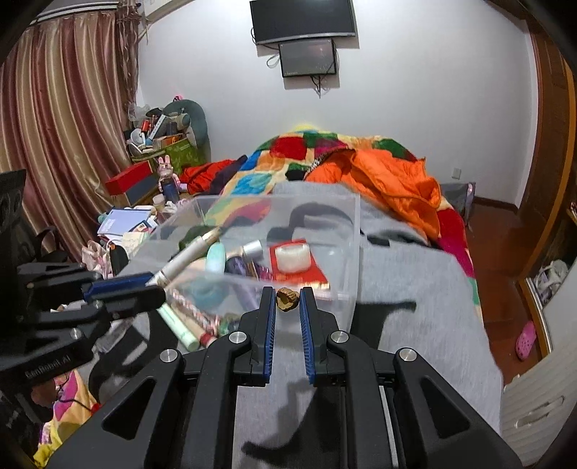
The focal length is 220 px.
Compare the depth of the spot at (x=432, y=264) and the spot at (x=228, y=318). Which is farther?
A. the spot at (x=228, y=318)
B. the spot at (x=432, y=264)
B
Taking 1800 millimetres as the threshold, is the spot at (x=329, y=136) beyond it from the camera?
A. Yes
B. No
B
closer to camera: the spot at (x=297, y=254) or the spot at (x=341, y=362)?
A. the spot at (x=297, y=254)
B. the spot at (x=341, y=362)
B
I'm checking: the spot at (x=265, y=160) further than 2000 millimetres from the camera?
A. No
B. Yes
A
What's the camera's distance to the spot at (x=376, y=263)?
A. 265 millimetres
B. 426 millimetres
C. 687 millimetres
A
